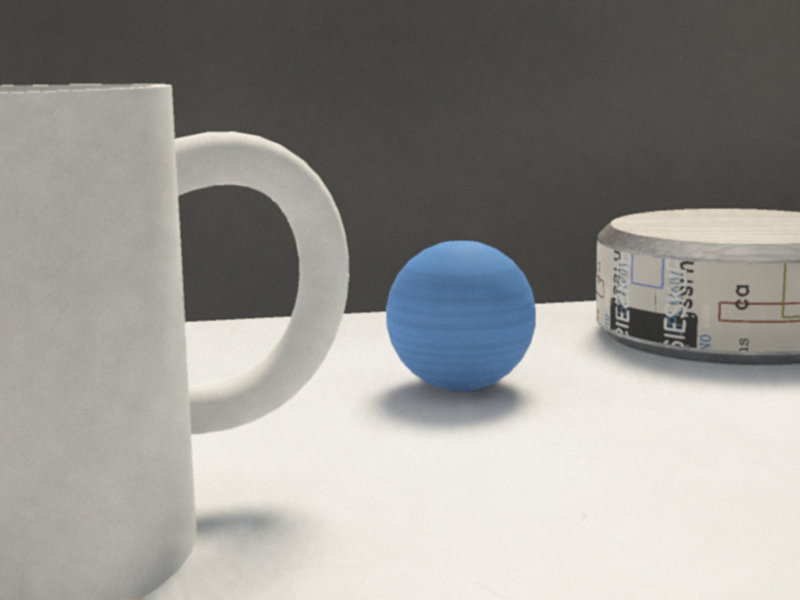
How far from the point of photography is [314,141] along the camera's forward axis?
67.5cm

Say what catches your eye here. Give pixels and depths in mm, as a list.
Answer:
- ball [461,315]: 284 mm

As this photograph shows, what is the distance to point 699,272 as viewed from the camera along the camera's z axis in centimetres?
32.1

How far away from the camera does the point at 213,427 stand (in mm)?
223

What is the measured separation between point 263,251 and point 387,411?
406mm

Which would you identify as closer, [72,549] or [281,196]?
[72,549]

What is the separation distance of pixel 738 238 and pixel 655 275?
0.085 feet

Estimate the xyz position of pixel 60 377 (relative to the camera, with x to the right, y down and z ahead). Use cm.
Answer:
(-5.1, 1.2, 17.1)

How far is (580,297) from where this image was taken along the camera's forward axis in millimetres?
722

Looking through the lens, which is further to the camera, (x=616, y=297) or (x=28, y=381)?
(x=616, y=297)

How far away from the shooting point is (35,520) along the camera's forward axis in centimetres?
17.1

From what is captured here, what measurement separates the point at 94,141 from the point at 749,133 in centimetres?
61.4

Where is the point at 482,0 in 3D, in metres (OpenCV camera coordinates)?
(0.049, -0.177, 0.675)

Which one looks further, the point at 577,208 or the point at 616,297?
the point at 577,208

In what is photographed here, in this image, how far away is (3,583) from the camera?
17.0 cm

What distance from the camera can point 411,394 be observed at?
0.30m

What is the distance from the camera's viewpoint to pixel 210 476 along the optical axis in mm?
245

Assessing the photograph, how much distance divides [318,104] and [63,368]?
515 millimetres
